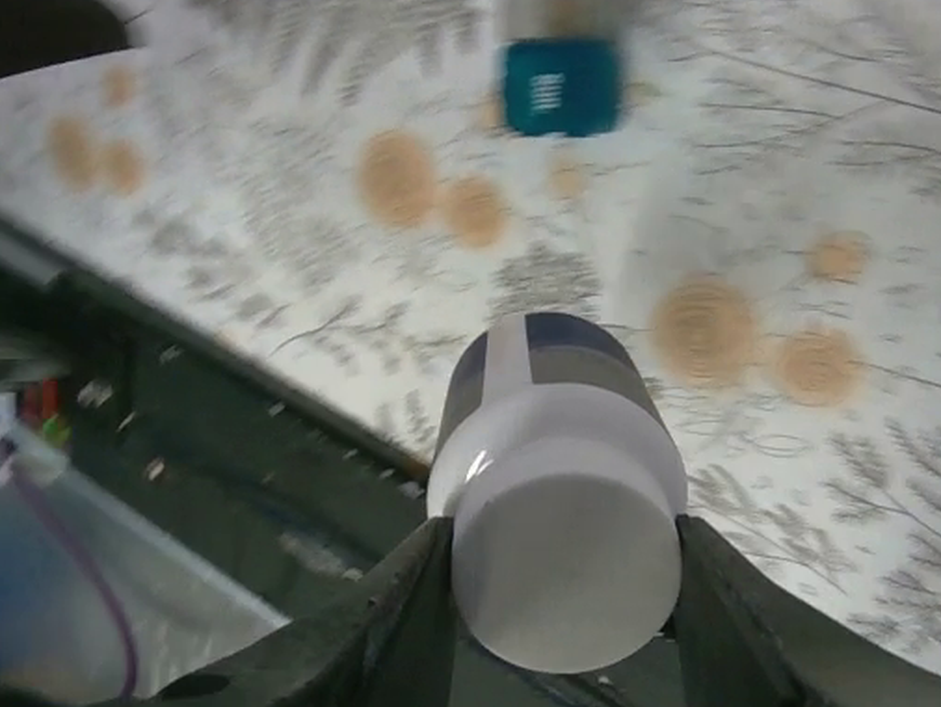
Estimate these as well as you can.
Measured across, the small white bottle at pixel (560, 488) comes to 1.9 in.
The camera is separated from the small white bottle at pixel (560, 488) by 5.1 in.
